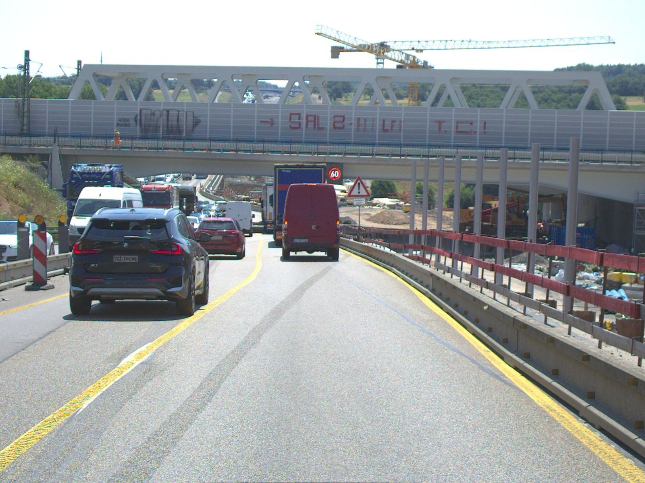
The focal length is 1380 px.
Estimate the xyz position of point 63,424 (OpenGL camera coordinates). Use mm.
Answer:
(-1844, -1300, -9810)

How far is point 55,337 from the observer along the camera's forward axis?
16.7 meters

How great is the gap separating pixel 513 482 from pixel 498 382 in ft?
15.4

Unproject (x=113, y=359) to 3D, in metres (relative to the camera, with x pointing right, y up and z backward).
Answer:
(-2.15, -1.21, -14.17)

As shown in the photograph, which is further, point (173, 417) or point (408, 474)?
point (173, 417)

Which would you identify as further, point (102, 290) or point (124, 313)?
point (124, 313)

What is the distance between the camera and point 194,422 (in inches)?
395

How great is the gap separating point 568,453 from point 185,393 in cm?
386

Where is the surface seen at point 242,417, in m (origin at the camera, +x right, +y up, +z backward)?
(-0.59, -1.31, -10.28)

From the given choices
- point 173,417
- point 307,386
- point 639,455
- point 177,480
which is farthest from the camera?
point 307,386

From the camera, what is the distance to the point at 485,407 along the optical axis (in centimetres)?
1114

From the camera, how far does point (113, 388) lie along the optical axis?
1181cm

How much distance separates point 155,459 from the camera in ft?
28.0

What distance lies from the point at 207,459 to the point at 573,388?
3970 mm

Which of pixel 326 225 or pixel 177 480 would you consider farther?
pixel 326 225

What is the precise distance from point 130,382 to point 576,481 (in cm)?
532

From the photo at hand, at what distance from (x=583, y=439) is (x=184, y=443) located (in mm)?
2746

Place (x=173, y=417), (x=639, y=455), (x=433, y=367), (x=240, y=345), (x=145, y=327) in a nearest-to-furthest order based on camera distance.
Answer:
1. (x=639, y=455)
2. (x=173, y=417)
3. (x=433, y=367)
4. (x=240, y=345)
5. (x=145, y=327)

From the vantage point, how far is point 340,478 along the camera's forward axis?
8043 millimetres

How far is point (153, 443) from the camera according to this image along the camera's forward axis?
909 centimetres

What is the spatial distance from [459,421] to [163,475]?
2.98 meters

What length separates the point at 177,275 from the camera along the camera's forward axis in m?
19.5

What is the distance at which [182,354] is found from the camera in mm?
14810
